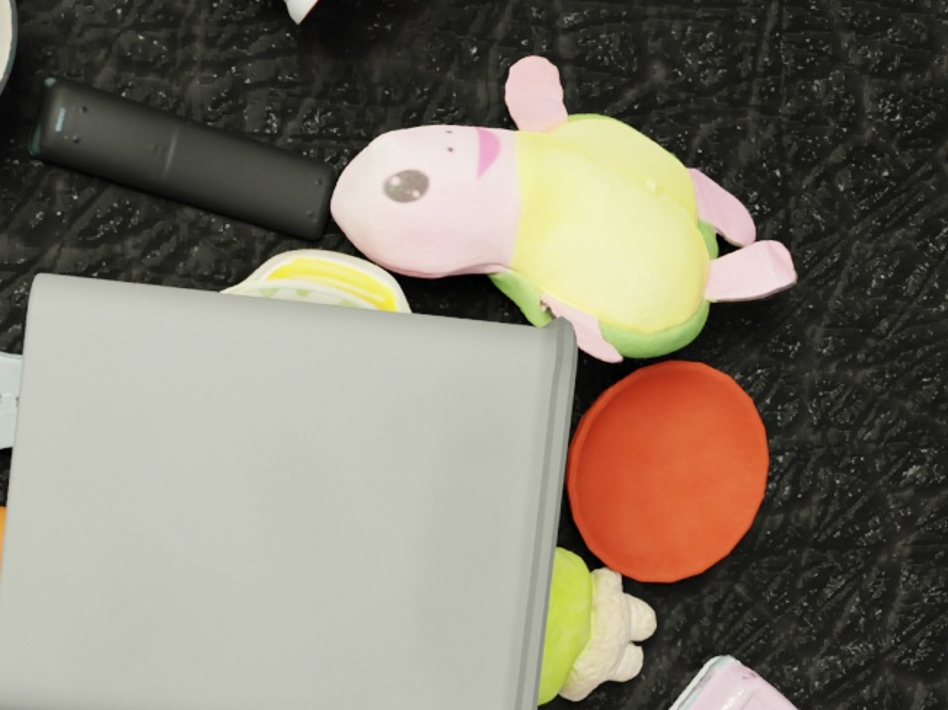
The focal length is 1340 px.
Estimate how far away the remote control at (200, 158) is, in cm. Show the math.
Opposite edges: (39, 115), (329, 204)
Physical size across the view ≈ 14.8 cm
Size in the image = √((329 - 39)² + (204 - 115)²) = 303 px
Depth = focal length · physical size / size in the image = 1340 · 14.8 / 303 = 65.5 cm
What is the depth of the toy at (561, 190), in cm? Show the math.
Opposite edges: (382, 133), (679, 350)
Physical size across the view ≈ 18.4 cm
Size in the image = √((679 - 382)² + (350 - 133)²) = 368 px
Depth = focal length · physical size / size in the image = 1340 · 18.4 / 368 = 67.0 cm
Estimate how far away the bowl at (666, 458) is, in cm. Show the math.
Opposite edges: (666, 360), (666, 583)
Physical size across the view ≈ 12.3 cm
Size in the image = 583 - 360 = 223 px
Depth = focal length · physical size / size in the image = 1340 · 12.3 / 223 = 73.9 cm
